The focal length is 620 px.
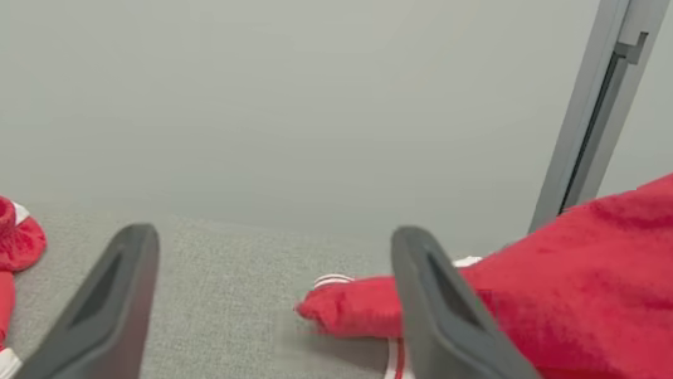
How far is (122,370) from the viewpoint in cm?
8.1

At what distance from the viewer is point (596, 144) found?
72.7 cm

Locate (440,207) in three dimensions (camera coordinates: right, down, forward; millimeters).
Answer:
(125, 23, 753)

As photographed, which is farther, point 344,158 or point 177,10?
point 344,158

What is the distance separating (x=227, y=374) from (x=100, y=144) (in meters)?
0.514

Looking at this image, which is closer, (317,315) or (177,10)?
(317,315)

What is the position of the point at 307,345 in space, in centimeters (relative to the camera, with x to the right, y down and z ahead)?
(-1.5, 8.1, 31.7)

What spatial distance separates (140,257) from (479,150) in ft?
2.174

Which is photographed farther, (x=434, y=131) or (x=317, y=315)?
(x=434, y=131)

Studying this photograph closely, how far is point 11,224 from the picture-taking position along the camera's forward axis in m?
0.350

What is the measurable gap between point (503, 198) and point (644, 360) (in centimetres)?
49.5

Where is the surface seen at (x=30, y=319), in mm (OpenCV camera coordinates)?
(-158, 67, 306)

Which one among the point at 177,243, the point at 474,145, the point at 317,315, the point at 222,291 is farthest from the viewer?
the point at 474,145

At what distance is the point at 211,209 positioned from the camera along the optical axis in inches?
29.66

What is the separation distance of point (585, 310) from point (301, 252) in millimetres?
203

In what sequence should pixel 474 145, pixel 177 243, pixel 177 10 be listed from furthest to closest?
pixel 474 145 → pixel 177 10 → pixel 177 243

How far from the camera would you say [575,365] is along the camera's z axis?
0.265 m

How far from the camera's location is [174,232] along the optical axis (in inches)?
16.75

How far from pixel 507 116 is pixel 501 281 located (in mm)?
464

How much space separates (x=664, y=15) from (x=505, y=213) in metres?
0.269

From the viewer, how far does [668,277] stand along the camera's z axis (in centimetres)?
27.1

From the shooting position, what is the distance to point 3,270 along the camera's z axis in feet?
1.083

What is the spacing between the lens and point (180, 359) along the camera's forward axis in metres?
0.293
